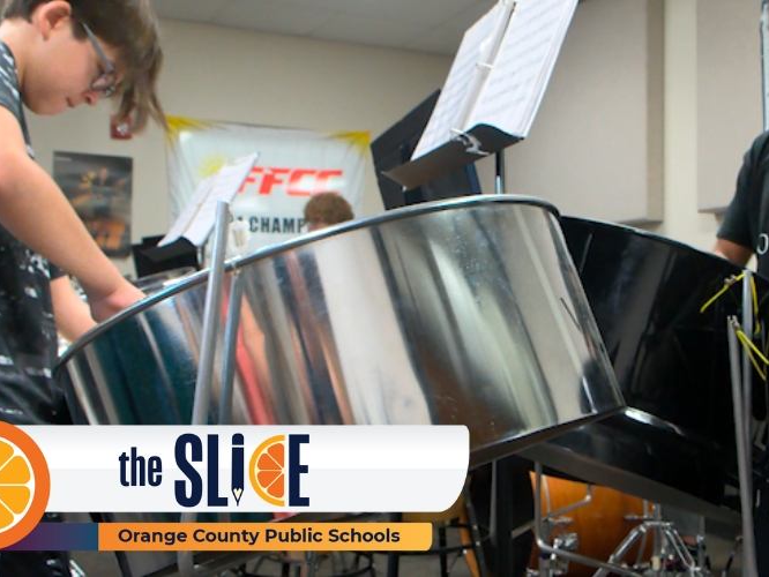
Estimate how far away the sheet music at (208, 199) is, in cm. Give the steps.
Opposite edges: (158, 246), (258, 153)
Real size ≈ 38.2 cm
Size in the image = sqrt((258 - 158)^2 + (246 - 153)^2) = 137 px
Focal length ≈ 940 px
Distance = focal length * real size / size in the image = 940 * 38.2 / 137 = 262.1 cm
